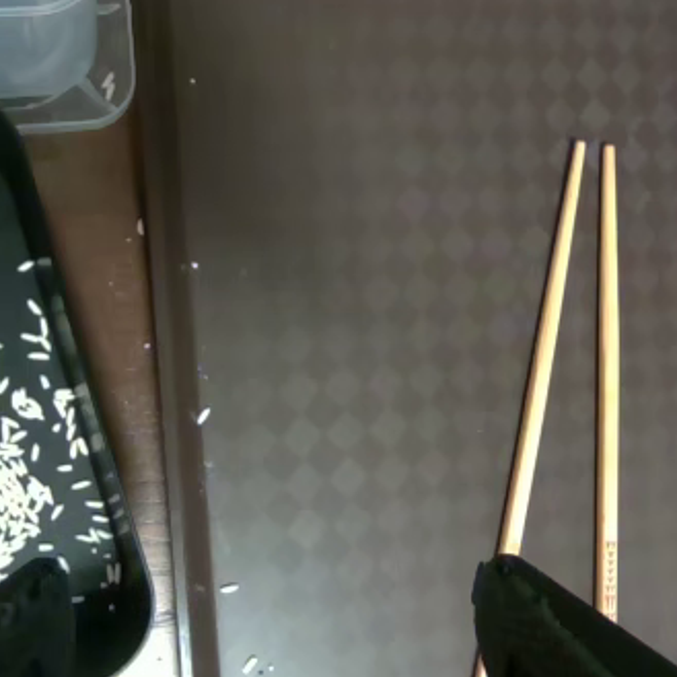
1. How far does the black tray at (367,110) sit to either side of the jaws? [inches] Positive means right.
+1.6
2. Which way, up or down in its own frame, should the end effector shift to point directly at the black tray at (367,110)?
up
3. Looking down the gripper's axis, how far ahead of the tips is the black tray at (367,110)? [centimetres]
20.9
